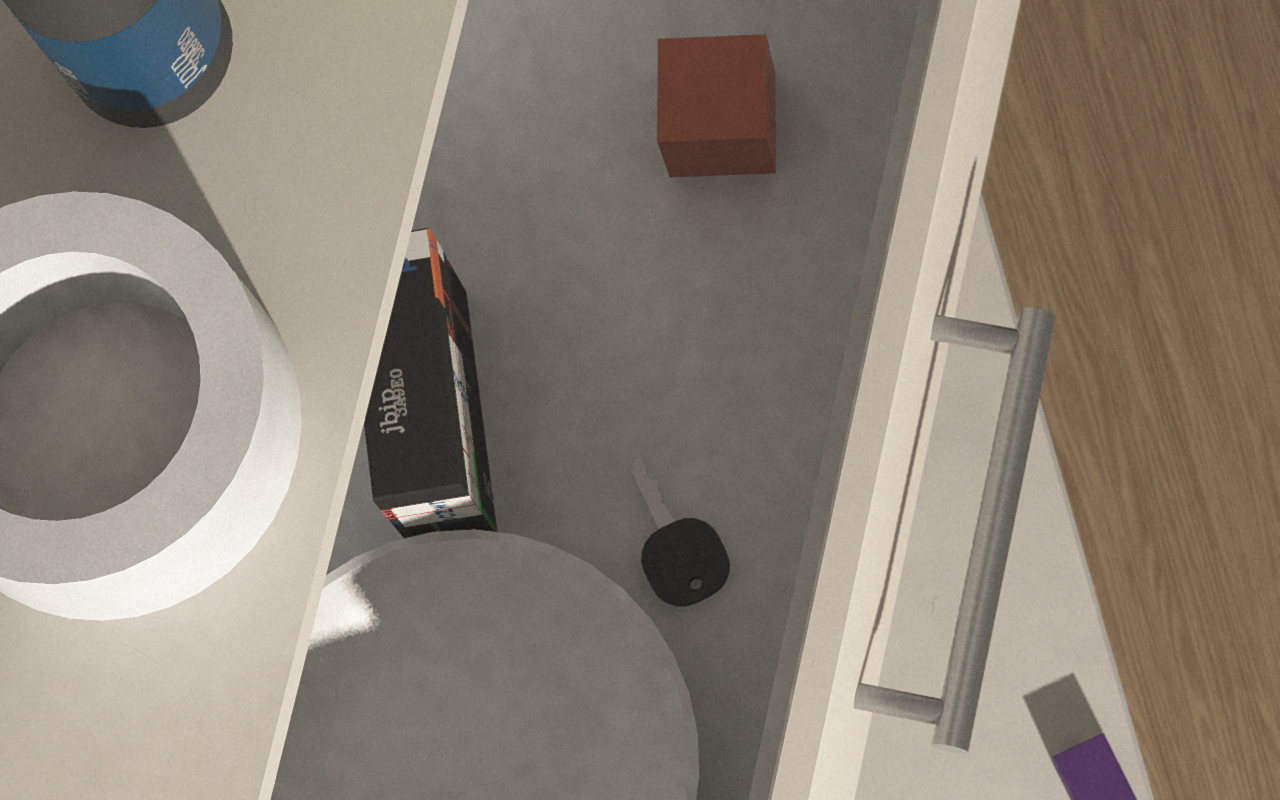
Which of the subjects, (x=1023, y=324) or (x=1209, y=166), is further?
(x=1209, y=166)

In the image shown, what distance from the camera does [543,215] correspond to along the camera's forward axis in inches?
45.09

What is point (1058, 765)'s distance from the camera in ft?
4.441

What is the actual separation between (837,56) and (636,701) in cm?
22.5

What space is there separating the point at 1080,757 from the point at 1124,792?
0.021 m

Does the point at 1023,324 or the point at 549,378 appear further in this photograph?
the point at 549,378

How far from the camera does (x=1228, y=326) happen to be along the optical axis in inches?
93.69

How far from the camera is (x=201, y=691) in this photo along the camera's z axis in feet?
3.198

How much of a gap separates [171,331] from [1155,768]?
1.411 m

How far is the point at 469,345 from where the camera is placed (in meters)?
1.125

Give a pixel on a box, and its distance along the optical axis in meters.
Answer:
[429, 405], 1.060 meters

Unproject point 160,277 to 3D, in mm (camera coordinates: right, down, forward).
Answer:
(-131, -34, 957)

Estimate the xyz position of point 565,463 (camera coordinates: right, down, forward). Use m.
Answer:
(-0.024, 0.020, 1.122)

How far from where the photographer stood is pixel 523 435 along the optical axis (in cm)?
112.6

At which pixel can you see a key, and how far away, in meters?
(679, 551), 1.106 meters

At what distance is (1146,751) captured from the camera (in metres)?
2.311

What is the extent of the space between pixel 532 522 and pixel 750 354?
3.48 inches

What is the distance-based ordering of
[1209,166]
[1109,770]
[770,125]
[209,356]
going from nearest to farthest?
1. [209,356]
2. [770,125]
3. [1109,770]
4. [1209,166]

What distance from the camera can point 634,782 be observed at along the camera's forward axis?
1.082 metres
